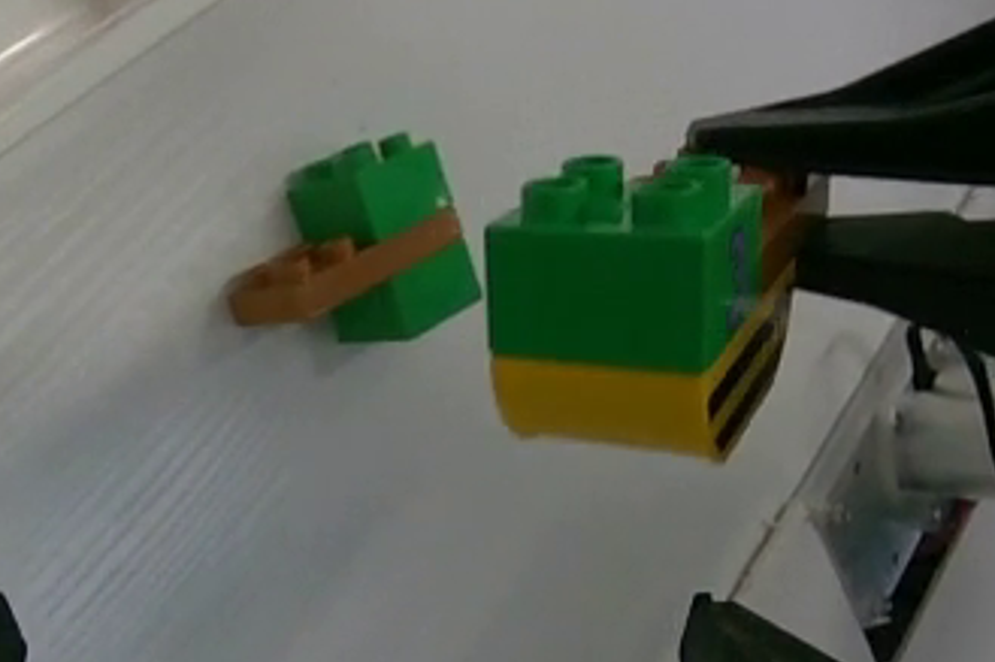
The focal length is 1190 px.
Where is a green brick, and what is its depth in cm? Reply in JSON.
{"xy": [612, 276], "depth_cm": 15.9}
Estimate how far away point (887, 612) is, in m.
0.576
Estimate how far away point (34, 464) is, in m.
0.288
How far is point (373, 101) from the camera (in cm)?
35.3
